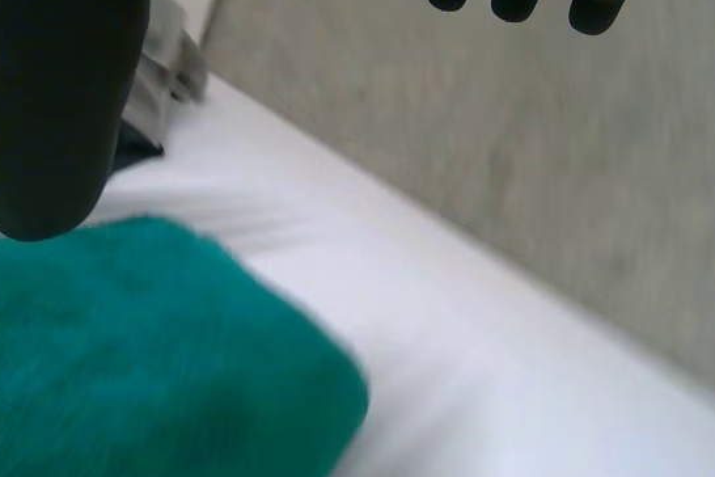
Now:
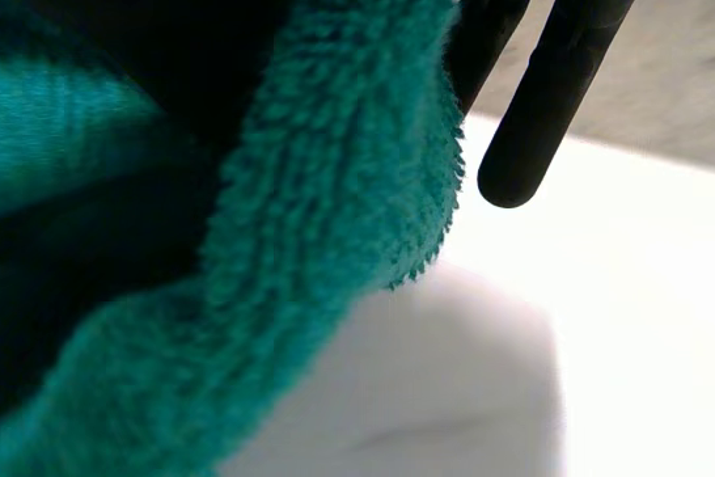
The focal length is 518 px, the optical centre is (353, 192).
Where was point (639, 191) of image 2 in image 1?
out of view
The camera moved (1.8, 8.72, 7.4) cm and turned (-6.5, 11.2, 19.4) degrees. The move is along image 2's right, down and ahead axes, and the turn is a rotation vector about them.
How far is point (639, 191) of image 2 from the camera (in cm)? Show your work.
Match in image 1: out of view, so can't triangulate
Depth ≈ 39.5 cm
